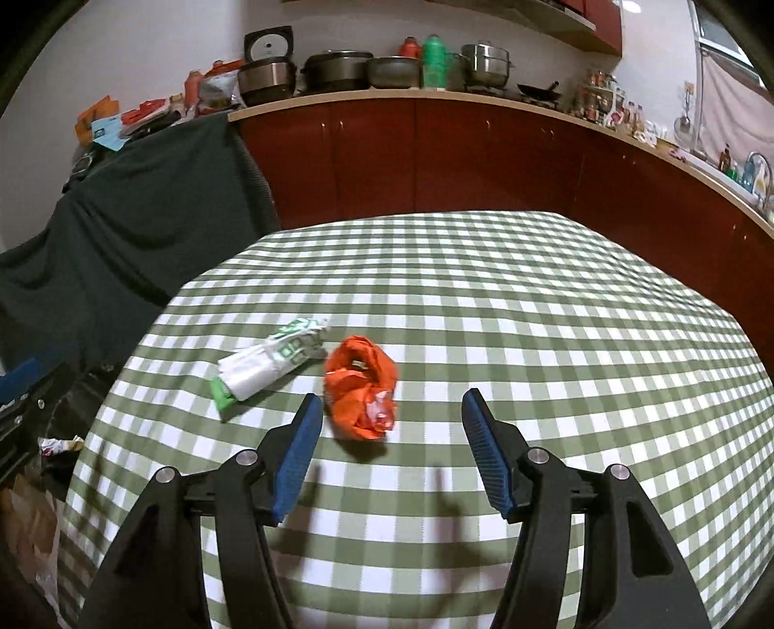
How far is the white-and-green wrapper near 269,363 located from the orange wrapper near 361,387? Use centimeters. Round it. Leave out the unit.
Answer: 6
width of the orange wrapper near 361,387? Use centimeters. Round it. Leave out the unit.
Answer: 4
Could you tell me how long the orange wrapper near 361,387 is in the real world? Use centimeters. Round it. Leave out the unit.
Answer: 6
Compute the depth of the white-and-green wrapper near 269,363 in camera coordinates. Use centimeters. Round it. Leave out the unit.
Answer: 17
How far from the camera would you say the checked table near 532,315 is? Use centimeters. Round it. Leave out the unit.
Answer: 23
